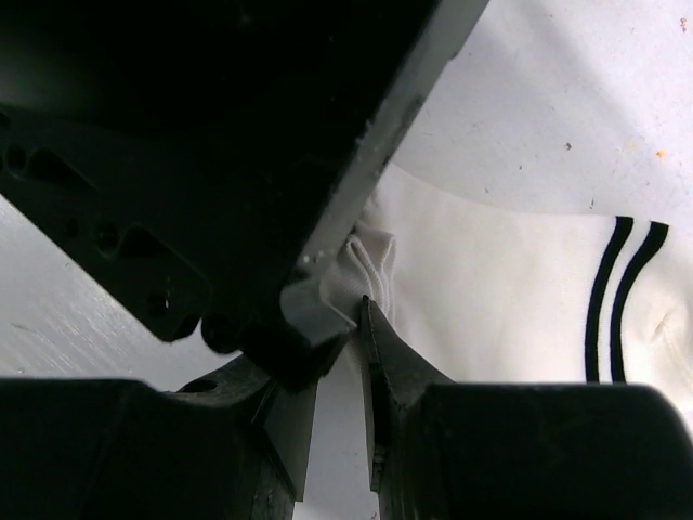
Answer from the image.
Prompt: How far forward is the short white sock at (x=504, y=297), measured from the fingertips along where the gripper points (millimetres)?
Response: 15

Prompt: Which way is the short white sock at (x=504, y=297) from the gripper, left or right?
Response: right

